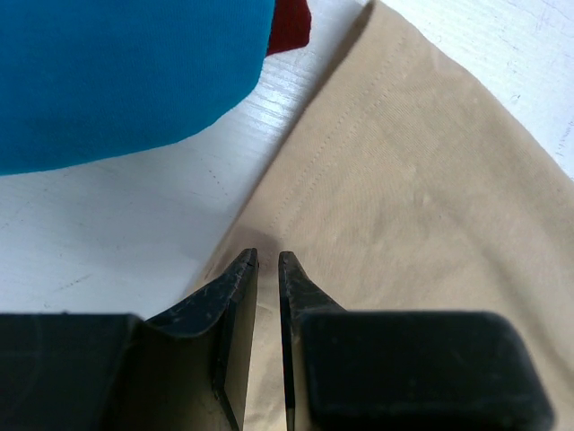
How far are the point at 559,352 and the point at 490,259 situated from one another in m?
0.087

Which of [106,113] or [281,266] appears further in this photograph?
[281,266]

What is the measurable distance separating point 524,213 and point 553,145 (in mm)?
36

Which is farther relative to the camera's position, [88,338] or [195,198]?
[195,198]

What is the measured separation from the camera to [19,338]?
3.4cm

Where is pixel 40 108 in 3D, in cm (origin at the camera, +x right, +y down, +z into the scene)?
(-5.8, -2.7, 8.4)

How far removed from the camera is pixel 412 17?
145 millimetres

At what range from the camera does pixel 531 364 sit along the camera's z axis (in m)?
0.033

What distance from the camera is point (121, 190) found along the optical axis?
14.8 centimetres

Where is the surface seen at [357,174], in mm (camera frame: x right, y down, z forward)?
(36, -20, 162)

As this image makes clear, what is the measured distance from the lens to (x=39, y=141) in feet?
0.295

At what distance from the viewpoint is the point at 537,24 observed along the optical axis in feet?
0.504

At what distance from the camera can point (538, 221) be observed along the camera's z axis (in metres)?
0.182

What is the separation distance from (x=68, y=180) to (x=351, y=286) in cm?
13.7

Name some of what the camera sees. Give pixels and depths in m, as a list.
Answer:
- dark red t-shirt (289, 27): 0.128 m
- hem (267, 256): 0.167 m

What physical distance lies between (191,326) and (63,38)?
0.225 ft

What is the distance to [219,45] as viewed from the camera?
3.52 inches

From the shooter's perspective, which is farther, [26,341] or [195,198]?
[195,198]
